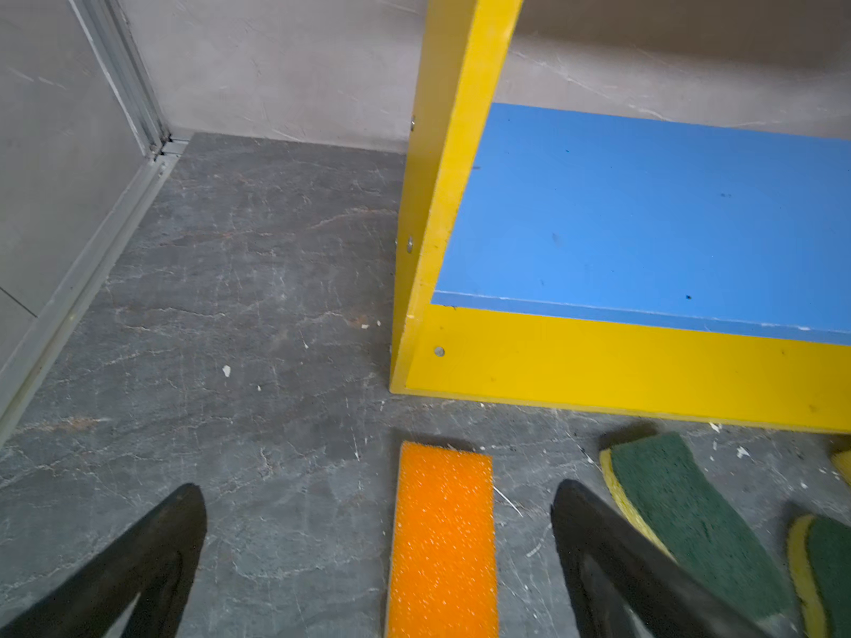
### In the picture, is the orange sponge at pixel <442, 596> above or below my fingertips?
The orange sponge at pixel <442, 596> appears below the fingertips in the picture.

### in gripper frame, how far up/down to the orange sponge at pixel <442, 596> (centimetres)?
The gripper's vertical error to the orange sponge at pixel <442, 596>, expressed in its own frame, is 16.7 cm down.

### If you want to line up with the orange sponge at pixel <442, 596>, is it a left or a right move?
Right!

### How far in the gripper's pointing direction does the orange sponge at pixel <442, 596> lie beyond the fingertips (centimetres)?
The orange sponge at pixel <442, 596> is 6.1 cm ahead.

